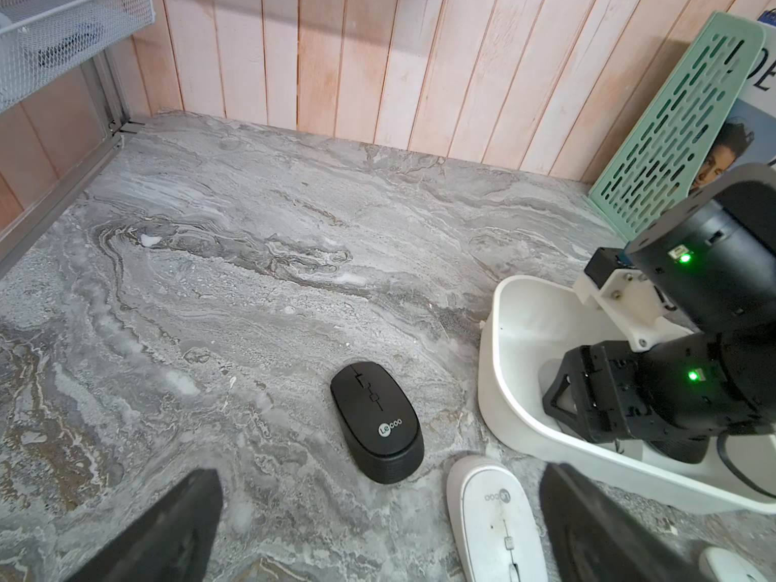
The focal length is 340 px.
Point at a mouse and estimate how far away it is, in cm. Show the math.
Position in the image: (377, 415)
Edges: (343, 433), (414, 409)
Span in pixels = √((414 - 343)² + (433 - 409)²) = 75 px
Real span ≈ 5.8 cm
Depth = focal length · real span / span in pixels = 340 · 5.8 / 75 = 26.3 cm
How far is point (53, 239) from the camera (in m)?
0.349
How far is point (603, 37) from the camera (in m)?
0.523
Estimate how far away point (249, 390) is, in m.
0.288
